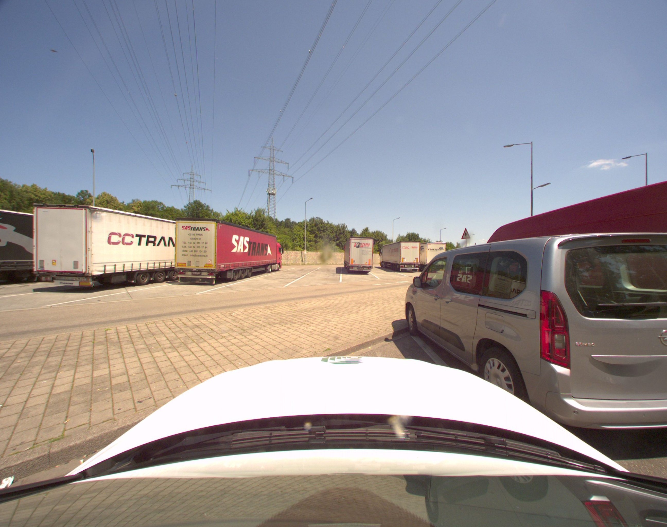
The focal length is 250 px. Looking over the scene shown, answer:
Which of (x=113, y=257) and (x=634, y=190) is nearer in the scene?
(x=634, y=190)

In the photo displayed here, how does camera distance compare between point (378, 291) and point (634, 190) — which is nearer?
point (634, 190)

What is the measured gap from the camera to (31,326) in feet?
19.3

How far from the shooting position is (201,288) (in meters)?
14.3

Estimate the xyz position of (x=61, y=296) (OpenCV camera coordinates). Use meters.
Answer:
(-12.14, 1.49, 10.94)

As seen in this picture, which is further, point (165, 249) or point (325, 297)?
point (165, 249)

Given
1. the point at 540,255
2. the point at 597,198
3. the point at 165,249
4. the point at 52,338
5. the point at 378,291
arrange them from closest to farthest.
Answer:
the point at 540,255 < the point at 597,198 < the point at 52,338 < the point at 378,291 < the point at 165,249

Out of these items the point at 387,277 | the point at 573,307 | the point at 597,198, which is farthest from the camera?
the point at 387,277

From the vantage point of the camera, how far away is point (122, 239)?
43.0 feet

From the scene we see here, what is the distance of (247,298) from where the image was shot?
1033 cm

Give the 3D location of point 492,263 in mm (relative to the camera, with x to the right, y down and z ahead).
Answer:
(1709, 15, 2756)

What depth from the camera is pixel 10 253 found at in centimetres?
1361

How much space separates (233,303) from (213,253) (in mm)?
7028

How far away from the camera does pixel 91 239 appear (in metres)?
11.5

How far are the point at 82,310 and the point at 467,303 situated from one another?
36.4 feet

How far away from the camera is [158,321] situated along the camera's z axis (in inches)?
224

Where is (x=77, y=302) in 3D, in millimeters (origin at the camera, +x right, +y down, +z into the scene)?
(-10136, 1568, 9691)

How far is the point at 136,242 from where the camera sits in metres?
14.0

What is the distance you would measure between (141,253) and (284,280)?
8915 millimetres

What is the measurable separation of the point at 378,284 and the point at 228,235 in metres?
10.4

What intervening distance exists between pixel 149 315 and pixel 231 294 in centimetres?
501

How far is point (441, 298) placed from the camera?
372 centimetres

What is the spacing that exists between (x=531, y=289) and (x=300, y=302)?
689 centimetres
